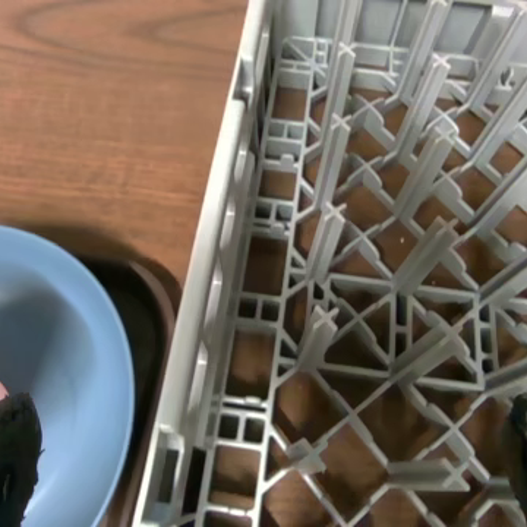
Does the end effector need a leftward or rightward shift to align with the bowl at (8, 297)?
left
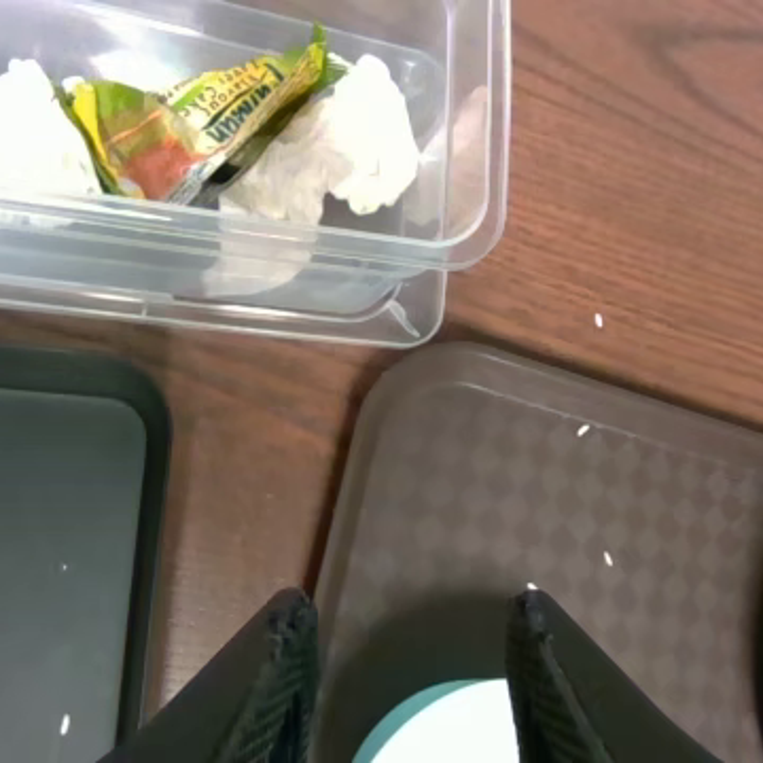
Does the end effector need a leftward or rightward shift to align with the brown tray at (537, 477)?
right
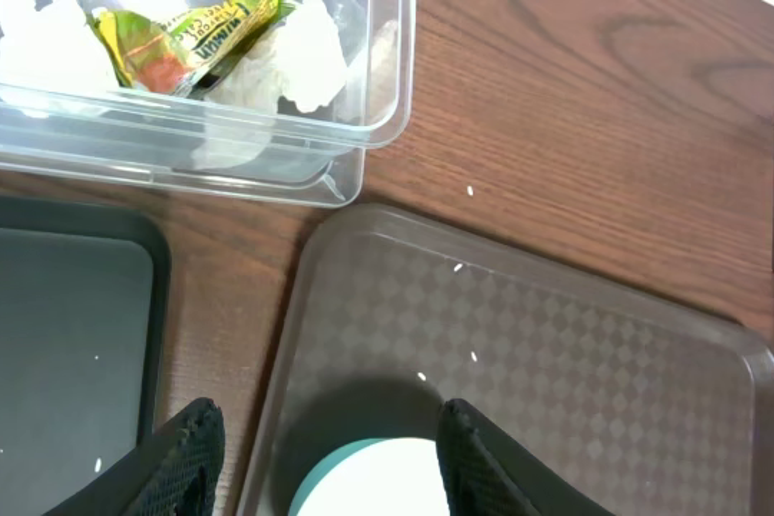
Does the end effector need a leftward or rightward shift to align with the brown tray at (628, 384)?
right
